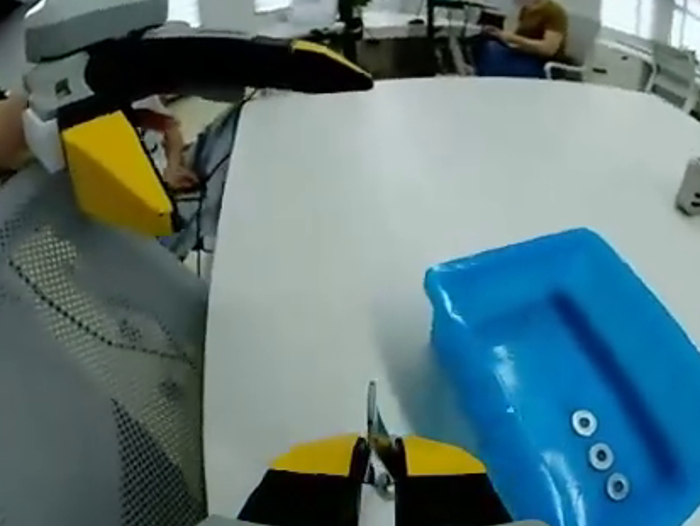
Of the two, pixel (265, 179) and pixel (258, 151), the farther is pixel (258, 151).
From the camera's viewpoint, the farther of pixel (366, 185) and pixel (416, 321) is pixel (366, 185).
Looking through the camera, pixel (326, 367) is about 0.198m away.
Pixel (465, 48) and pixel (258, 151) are 1.988m apart.
